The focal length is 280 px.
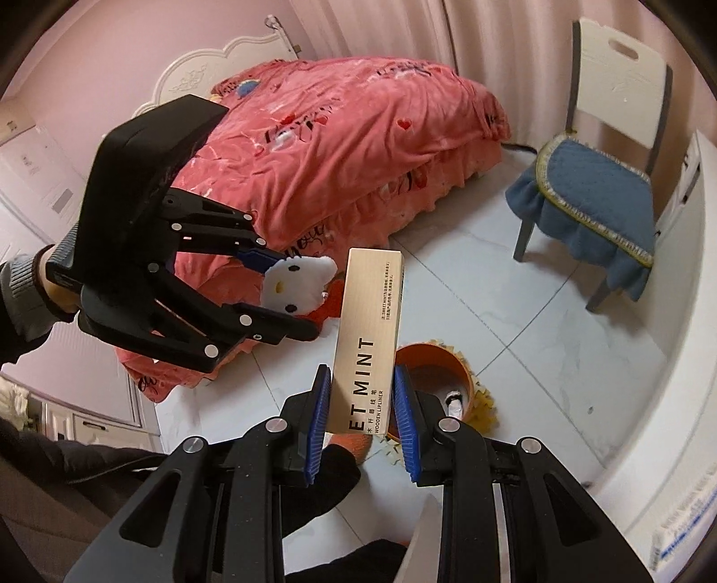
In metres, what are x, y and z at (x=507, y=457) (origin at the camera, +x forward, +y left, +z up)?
(0.062, -0.043, -0.044)

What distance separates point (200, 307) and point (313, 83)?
56.62 inches

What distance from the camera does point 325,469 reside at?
0.605 metres

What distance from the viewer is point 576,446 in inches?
22.93

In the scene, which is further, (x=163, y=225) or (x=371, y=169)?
(x=371, y=169)

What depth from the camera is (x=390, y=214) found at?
3.122 ft

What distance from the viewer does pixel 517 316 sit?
0.840 m

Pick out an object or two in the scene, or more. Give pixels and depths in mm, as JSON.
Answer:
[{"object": "orange bin", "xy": [433, 381], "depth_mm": 744}, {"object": "tan box", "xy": [370, 341], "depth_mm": 115}]

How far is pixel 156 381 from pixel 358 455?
0.834m

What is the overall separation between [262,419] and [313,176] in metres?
0.875

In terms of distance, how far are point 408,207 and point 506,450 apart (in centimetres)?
100.8

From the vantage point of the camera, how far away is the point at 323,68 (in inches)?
47.36

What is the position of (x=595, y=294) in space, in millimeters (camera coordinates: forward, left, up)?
(699, -826, 37)

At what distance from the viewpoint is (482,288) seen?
3.040 ft

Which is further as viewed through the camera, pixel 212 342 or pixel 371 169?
pixel 371 169

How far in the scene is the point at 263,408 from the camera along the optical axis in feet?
3.242

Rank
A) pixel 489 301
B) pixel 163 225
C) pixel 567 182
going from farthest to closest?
1. pixel 489 301
2. pixel 567 182
3. pixel 163 225

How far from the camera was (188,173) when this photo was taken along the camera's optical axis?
94.5cm
